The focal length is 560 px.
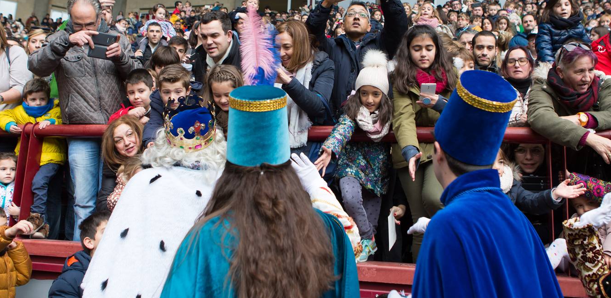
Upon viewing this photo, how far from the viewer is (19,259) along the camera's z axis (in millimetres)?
4098

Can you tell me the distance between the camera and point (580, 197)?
3.59m

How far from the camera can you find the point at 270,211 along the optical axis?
6.68 feet

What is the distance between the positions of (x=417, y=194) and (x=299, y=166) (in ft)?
5.16

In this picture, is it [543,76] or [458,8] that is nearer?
[543,76]

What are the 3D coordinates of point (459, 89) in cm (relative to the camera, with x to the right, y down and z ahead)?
(57, -22, 204)

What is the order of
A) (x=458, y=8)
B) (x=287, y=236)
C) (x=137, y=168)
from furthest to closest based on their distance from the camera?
(x=458, y=8), (x=137, y=168), (x=287, y=236)

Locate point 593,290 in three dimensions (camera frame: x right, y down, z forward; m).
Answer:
(1.39, 0.68, 2.65)

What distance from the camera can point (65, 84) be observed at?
16.4ft

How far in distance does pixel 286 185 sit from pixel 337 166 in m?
2.13

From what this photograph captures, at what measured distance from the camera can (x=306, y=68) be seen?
4.64 m

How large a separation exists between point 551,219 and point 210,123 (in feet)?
7.62

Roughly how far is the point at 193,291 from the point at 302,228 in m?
0.45

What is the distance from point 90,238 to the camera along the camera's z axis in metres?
3.61

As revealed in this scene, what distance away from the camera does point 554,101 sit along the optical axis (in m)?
4.01

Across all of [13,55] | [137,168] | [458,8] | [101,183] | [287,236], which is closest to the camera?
[287,236]

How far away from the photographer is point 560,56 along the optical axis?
4060mm

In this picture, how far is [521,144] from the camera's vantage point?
4.05 m

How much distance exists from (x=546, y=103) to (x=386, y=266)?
63.3 inches

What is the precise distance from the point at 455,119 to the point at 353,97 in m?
2.22

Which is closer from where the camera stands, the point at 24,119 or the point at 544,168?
the point at 544,168

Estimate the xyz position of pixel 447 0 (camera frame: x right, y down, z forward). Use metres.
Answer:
(5.34, -5.57, 21.08)
